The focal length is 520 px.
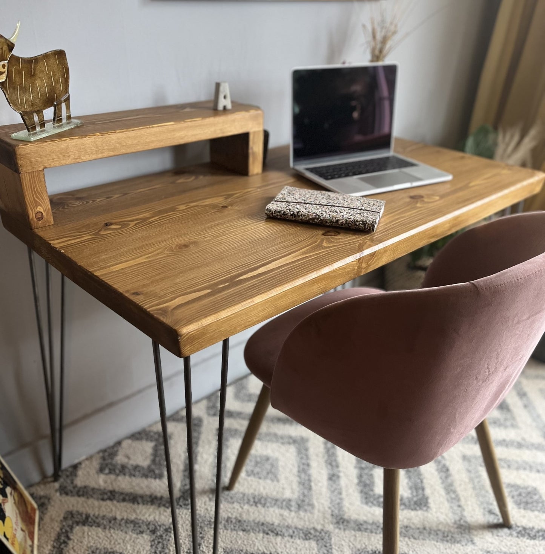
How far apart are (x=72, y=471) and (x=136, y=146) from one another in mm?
881

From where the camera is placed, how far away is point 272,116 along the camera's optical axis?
1.43 metres

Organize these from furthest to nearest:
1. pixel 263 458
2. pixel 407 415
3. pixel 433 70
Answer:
pixel 433 70 > pixel 263 458 > pixel 407 415

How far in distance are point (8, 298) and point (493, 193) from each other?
1099 mm

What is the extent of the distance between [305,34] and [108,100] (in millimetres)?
599

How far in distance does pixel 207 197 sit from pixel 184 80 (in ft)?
1.06

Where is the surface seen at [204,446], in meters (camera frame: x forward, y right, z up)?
(1.44, -0.19, -0.47)

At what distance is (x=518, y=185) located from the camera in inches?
49.3

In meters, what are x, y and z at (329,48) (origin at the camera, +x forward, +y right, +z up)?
(1.48, 0.16, 0.65)

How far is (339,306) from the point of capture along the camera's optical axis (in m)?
0.70

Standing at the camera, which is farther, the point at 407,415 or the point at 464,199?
the point at 464,199

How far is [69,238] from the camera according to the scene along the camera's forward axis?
0.88 metres

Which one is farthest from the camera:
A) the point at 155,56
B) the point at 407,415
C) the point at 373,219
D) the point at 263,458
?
the point at 263,458

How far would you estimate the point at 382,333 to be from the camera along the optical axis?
684mm

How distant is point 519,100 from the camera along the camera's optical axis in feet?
6.18

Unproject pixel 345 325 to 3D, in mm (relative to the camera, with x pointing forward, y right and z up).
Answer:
(710, 100, -67)

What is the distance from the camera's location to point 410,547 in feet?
3.85

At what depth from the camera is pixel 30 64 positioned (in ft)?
2.78

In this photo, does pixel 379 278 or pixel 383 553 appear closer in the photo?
pixel 383 553

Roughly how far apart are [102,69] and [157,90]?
136 millimetres

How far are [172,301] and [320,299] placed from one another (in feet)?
1.70

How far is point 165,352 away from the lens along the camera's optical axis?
1.42 m

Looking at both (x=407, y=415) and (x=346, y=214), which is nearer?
(x=407, y=415)
